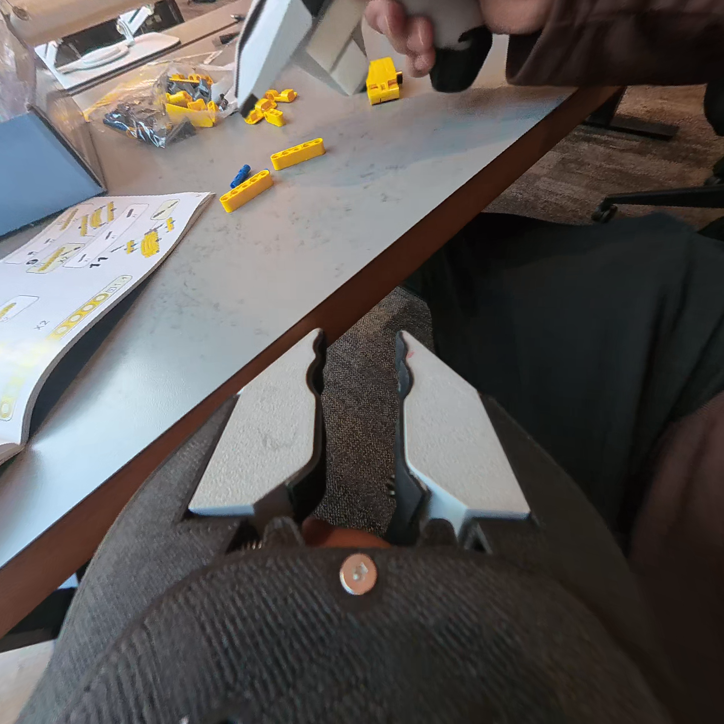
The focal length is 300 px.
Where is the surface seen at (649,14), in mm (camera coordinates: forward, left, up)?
(161, -152, 184)

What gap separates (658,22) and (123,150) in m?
0.41

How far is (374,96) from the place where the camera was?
0.809 feet

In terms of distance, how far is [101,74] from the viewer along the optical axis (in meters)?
0.45

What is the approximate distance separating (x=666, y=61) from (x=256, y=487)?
309mm

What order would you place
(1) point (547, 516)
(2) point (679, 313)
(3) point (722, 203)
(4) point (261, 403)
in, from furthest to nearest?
1. (3) point (722, 203)
2. (2) point (679, 313)
3. (4) point (261, 403)
4. (1) point (547, 516)

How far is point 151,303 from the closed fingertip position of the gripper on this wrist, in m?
0.12

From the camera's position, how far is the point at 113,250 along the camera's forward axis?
19.6 centimetres

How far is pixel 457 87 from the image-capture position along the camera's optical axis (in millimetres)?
214

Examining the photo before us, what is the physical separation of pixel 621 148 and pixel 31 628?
232.4cm

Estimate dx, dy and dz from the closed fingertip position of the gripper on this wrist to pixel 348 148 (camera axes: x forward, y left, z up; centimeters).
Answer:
(7.0, 1.0, 14.1)

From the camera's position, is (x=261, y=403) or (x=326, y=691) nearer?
(x=326, y=691)

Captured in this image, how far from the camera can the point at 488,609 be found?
0.05 m

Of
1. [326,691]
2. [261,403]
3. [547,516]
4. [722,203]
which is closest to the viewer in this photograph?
[326,691]

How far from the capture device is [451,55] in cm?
19.8

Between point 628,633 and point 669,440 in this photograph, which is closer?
point 628,633

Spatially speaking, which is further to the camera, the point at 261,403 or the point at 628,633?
the point at 261,403

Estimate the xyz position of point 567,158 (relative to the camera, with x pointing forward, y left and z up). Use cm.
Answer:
(126.6, -85.7, 84.8)

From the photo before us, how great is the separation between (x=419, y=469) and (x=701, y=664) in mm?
130

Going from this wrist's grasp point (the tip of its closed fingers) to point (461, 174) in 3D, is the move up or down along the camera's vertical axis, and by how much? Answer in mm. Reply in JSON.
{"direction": "up", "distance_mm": 98}

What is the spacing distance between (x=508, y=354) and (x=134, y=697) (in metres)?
0.24

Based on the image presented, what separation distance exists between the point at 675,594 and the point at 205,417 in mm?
206

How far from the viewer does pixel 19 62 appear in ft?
0.77

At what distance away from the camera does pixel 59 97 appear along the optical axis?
271 mm

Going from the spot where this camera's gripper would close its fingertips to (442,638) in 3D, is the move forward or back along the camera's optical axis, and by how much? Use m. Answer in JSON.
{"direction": "back", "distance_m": 0.109}

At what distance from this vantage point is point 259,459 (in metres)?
0.07

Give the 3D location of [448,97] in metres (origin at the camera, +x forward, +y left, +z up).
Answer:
(0.238, -0.068, 0.207)
